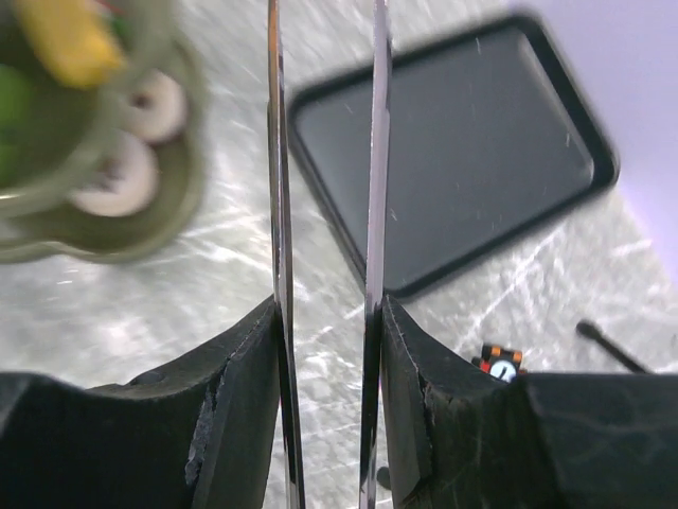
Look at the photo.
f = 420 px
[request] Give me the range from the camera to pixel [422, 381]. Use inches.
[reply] 2.9
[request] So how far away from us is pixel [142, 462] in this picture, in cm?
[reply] 5.1
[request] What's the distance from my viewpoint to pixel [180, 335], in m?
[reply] 0.380
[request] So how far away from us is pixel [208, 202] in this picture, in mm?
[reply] 403
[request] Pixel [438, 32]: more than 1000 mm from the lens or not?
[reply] no
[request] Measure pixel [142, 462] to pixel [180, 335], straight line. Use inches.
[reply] 14.1
